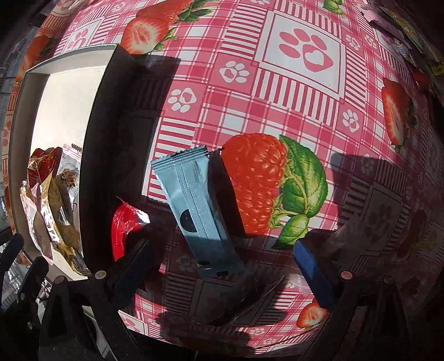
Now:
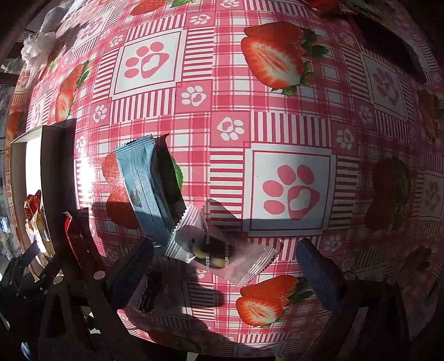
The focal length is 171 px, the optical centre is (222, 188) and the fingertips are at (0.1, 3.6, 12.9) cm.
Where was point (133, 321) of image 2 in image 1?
[168, 328]
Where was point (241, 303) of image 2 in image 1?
[306, 308]
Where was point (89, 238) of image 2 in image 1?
[153, 237]
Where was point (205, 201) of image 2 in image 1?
[334, 221]
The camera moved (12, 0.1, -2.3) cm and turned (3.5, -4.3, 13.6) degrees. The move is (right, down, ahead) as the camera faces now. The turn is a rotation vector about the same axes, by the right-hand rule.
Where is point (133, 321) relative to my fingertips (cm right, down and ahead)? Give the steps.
Match in image 1: (168, 328)
Lens distortion: too large to triangulate
Estimated depth ≈ 17.8 cm
Right of the camera ≈ -14.0 cm
Down from the camera ≈ 20.7 cm
From the fingertips = (right, down, depth) - fingertips = (-14.0, 20.7, 17.8) - (0.1, 3.6, 12.9) = (-14.1, 17.1, 4.9) cm
If I closed now, would that point be between the fingertips? no
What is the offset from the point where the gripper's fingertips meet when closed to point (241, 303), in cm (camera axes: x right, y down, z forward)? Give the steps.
Match in image 1: (306, 308)
Lens distortion: too large to triangulate
Estimated depth ≈ 15.1 cm
Right of the camera ≈ 1.9 cm
Down from the camera ≈ 12.1 cm
From the fingertips = (right, down, depth) - fingertips = (1.9, 12.1, 15.1) - (0.1, 3.6, 12.9) = (1.8, 8.5, 2.2) cm
If I closed now, would that point be between the fingertips? no
